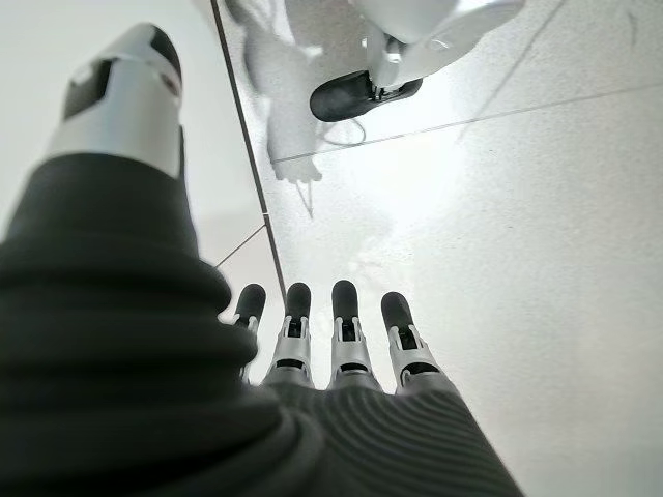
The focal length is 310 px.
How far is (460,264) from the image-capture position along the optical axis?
57.4cm

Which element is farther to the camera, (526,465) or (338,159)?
(526,465)

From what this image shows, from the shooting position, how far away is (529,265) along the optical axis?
557mm

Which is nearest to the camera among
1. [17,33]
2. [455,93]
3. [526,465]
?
[17,33]

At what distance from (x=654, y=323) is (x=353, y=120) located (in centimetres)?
66.5

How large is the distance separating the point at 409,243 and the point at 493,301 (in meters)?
0.196

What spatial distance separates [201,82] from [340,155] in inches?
10.11

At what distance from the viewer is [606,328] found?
1.866ft

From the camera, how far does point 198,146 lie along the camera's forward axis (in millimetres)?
342

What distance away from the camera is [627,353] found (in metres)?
0.576

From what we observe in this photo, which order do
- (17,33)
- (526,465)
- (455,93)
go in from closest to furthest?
(17,33), (455,93), (526,465)

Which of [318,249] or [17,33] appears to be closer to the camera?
[17,33]

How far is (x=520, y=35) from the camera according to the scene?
0.458 metres

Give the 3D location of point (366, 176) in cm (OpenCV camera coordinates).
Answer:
(10.8, -13.5, 55.0)

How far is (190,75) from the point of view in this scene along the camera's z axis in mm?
348

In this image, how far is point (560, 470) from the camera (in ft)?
2.220

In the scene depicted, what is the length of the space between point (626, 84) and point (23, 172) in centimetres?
73.7

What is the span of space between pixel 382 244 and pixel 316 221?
0.438ft

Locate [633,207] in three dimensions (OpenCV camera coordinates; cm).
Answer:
(54.5, -7.4, 50.4)

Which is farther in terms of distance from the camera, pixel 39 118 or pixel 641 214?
pixel 641 214

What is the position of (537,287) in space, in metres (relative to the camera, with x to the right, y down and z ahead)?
(0.424, 0.065, 0.566)

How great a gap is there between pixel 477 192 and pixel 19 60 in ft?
1.919

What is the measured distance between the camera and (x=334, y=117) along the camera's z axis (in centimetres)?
52.1
